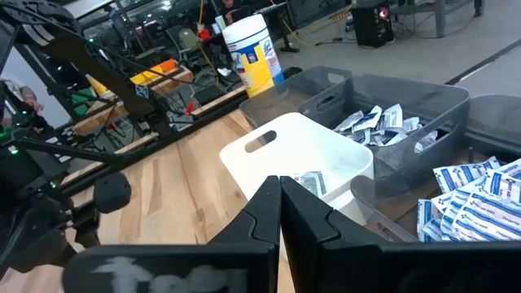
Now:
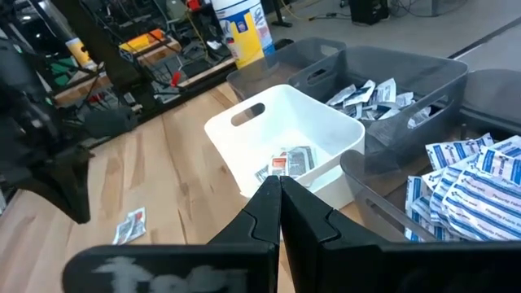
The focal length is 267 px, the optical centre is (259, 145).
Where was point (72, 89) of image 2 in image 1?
[91, 118]
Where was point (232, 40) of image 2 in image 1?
[243, 70]
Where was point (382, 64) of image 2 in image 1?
[387, 90]
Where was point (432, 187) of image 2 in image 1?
[442, 210]
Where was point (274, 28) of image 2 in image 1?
[282, 53]
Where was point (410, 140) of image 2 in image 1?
[418, 164]
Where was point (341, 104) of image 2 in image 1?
[350, 130]
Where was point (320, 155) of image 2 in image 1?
[331, 179]
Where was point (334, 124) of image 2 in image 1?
[343, 149]
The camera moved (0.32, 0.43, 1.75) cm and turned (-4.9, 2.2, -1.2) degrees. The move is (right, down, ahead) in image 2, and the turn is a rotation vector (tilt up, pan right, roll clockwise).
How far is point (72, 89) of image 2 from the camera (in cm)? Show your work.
Same point in image 1: (91, 118)
Lens distortion: small
With the camera's turn undone = (91, 118) rotated by (4.9, -2.2, 1.2) degrees = (75, 90)
Parallax in x = 75 − 72 = 3 px, too small to triangulate
Depth ≈ 153.8 cm
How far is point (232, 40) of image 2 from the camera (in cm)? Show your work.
Same point in image 1: (243, 70)
Lens distortion: small
With the camera's turn undone = (243, 70) rotated by (4.9, -2.2, 1.2) degrees = (234, 44)
Parallax in y = 44 − 40 = 4 px, too small to triangulate
Depth ≈ 62.0 cm
